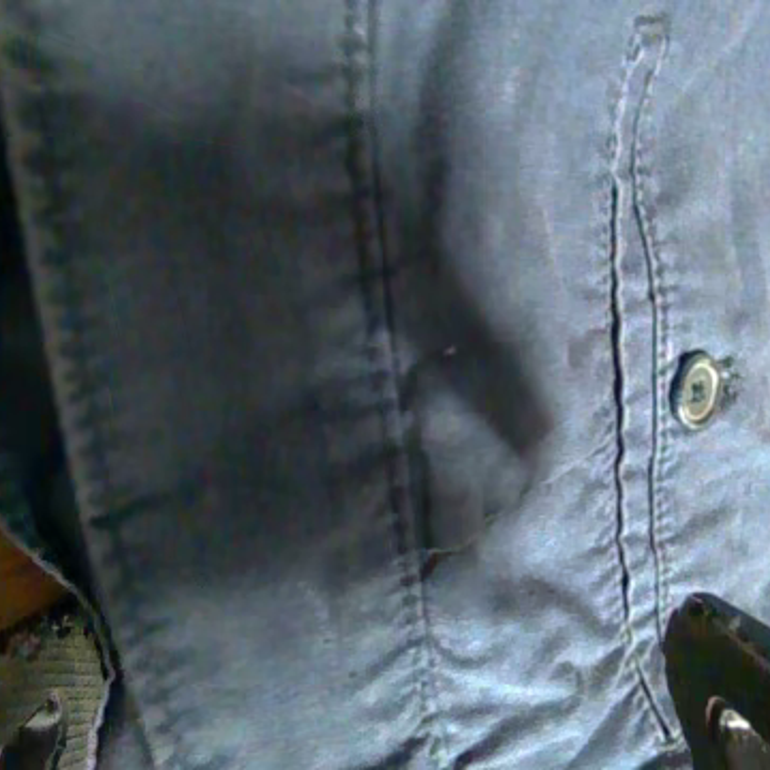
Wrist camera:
In the direction the gripper is pointing, how far off is the blue shorts at (450, 321)?

About 22 mm.

Give me the in-plane correction for aiming the gripper at the blue shorts at (450, 321).

10 mm right, 37 mm up.

